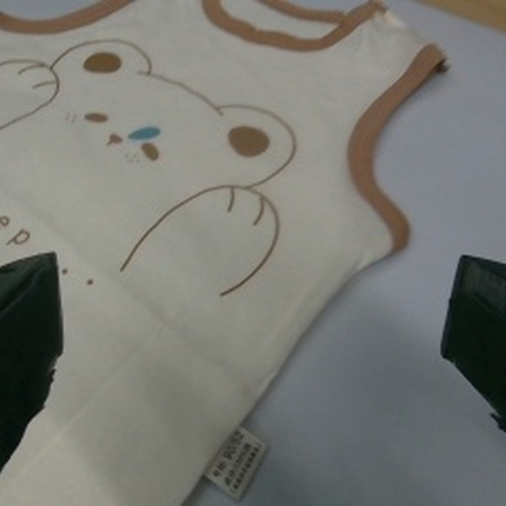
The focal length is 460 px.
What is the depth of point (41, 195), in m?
0.214
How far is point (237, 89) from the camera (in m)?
0.253
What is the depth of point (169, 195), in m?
0.210
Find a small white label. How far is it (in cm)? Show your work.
Position in the image: (237, 462)
Endpoints: (219, 451), (254, 472)
Apparent size = sqrt((254 - 219)**2 + (472 - 451)**2) = 41 px
Real size ~ 1.2 cm
Depth = focal length * real size / apparent size = 460 * 1.2 / 41 = 13.5 cm
